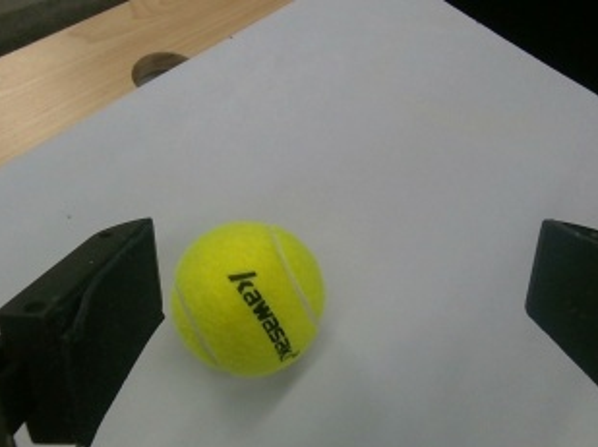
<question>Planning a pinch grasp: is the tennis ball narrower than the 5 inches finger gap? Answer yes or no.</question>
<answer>yes</answer>
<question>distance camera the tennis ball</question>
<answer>Depth: 6.1 inches.</answer>
